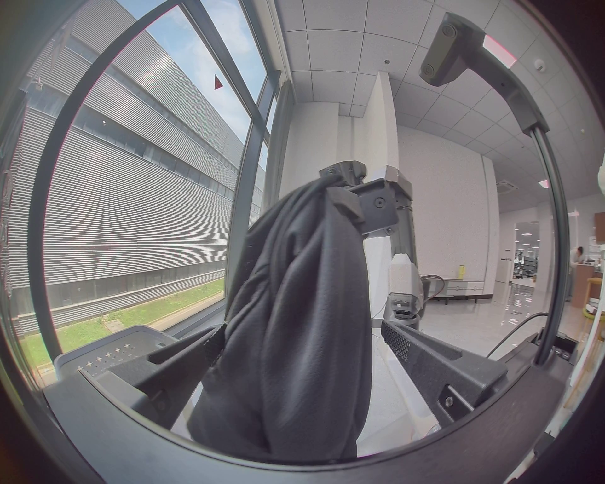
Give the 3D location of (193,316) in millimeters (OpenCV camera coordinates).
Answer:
(-657, 459, 849)

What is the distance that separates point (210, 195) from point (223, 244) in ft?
1.37

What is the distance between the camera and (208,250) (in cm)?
109.2

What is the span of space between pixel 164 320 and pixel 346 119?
3.15m

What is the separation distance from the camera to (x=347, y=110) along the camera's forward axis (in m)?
2.10

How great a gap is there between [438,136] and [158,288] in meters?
4.40

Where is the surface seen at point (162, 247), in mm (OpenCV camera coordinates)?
(-732, 29, 708)

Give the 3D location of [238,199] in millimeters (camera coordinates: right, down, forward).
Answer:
(-543, -368, 1346)

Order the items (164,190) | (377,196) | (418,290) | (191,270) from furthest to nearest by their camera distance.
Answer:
(191,270) → (164,190) → (418,290) → (377,196)

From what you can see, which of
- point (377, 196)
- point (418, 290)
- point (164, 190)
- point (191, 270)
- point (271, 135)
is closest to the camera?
point (377, 196)

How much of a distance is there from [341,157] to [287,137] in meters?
0.80

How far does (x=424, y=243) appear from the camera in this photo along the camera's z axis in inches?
87.90

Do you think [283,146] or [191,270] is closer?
[191,270]

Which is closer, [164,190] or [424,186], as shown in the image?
[164,190]

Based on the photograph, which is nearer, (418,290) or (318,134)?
(418,290)

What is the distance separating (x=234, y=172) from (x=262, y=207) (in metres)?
0.51

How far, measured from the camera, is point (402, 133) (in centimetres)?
231.6

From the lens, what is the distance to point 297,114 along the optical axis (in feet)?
6.68

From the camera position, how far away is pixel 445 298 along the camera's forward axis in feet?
7.31

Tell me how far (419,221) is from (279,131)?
2.41m

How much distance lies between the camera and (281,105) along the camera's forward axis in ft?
5.65

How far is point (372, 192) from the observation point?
160 millimetres

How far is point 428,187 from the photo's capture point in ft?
7.38
